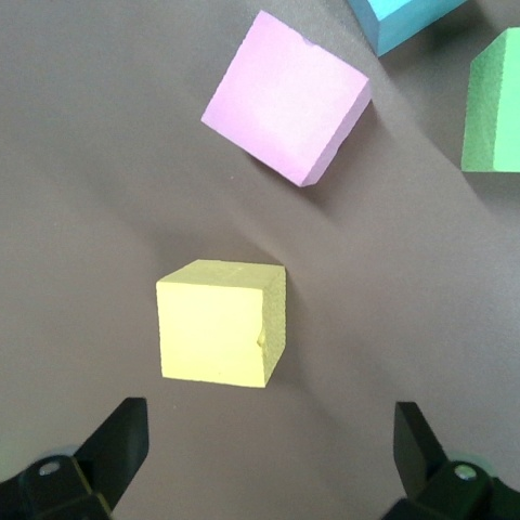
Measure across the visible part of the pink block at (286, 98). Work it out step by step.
True size ≈ 6.0 cm
Edges: (251, 155), (320, 46)
Size in pixels = sqrt((320 - 251)^2 + (155 - 46)^2) = 129 px
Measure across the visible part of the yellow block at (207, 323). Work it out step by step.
True size ≈ 8.1 cm
Edges: (158, 322), (285, 325)
Size in pixels = sqrt((285 - 158)^2 + (325 - 322)^2) = 127 px
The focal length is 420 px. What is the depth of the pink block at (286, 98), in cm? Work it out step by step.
Depth = focal length * true size / size in pixels = 420 * 6.0 / 129 = 19.5 cm
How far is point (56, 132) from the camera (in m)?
0.289
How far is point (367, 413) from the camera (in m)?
0.294
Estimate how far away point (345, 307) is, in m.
0.280
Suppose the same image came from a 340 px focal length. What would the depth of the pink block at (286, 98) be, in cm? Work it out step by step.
Depth = focal length * true size / size in pixels = 340 * 6.0 / 129 = 15.8 cm
